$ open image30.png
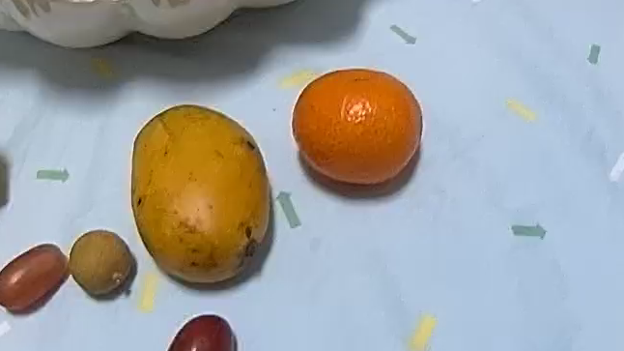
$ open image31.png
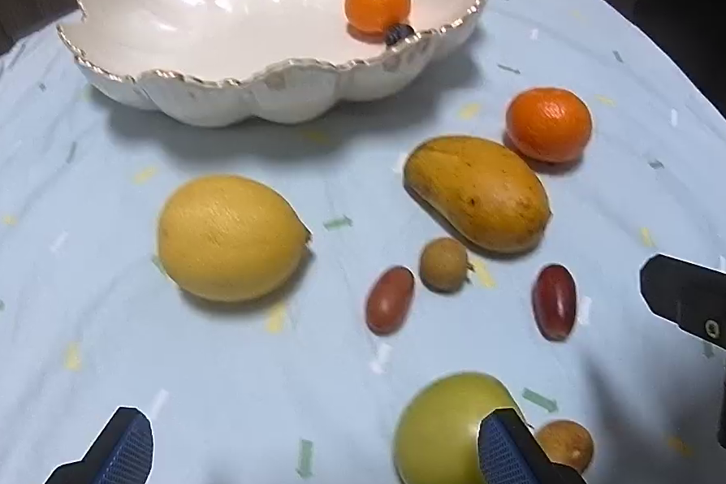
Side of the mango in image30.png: left.
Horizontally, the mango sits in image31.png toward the right.
